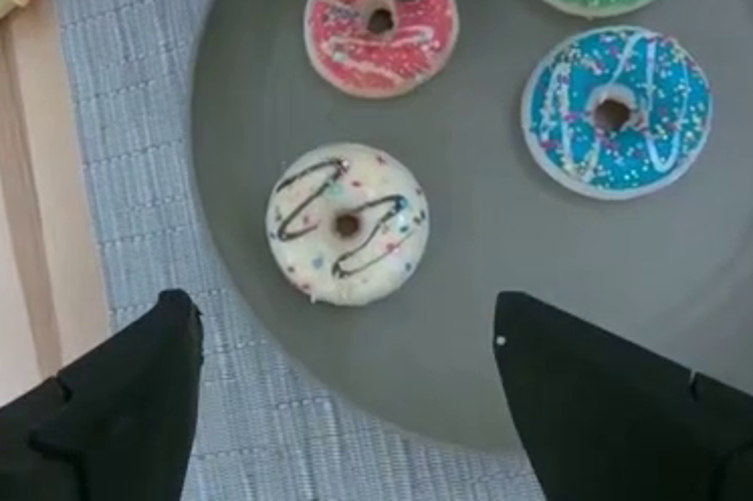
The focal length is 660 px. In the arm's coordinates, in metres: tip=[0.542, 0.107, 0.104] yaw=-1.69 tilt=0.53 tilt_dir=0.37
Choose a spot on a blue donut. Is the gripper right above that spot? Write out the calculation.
Blue donut: pixel (618, 89)
Going straight down, the gripper lands at: (404, 295)
Offset right in the image ≈ 0.061 m
Offset up in the image ≈ 0.059 m
Image right, in the arm's axes = (cos(yaw), sin(yaw)) = (cos(-1.69), sin(-1.69)) = (-0.119, -0.993)
Image up, in the arm's axes = (-sin(yaw), cos(yaw)) = (0.993, -0.119)
Move = offset right * image right + offset up * image up = 0.061 * (-0.119, -0.993) + 0.059 * (0.993, -0.119) = (0.051, -0.068) m
Target = tip + move = (0.542, 0.107) + (0.051, -0.068) = (0.593, 0.039) m
Length of the move = sqrt(0.051^2 + (-0.068)^2) = 0.085 m
Lined up (within 0.02 m)? 0.085 >= 0.02, so no
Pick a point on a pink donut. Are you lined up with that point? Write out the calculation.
Pink donut: pixel (380, 39)
Going straight down, the gripper lands at: (404, 295)
Offset right in the image ≈ -0.005 m
Offset up in the image ≈ 0.078 m
Image right, in the arm's axes = (cos(yaw), sin(yaw)) = (cos(-1.69), sin(-1.69)) = (-0.119, -0.993)
Image up, in the arm's axes = (-sin(yaw), cos(yaw)) = (0.993, -0.119)
Move = offset right * image right + offset up * image up = -0.005 * (-0.119, -0.993) + 0.078 * (0.993, -0.119) = (0.078, -0.004) m
Target = tip + move = (0.542, 0.107) + (0.078, -0.004) = (0.620, 0.103) m
Length of the move = sqrt(0.078^2 + (-0.004)^2) = 0.078 m
Lined up (within 0.02 m)? 0.078 >= 0.02, so no
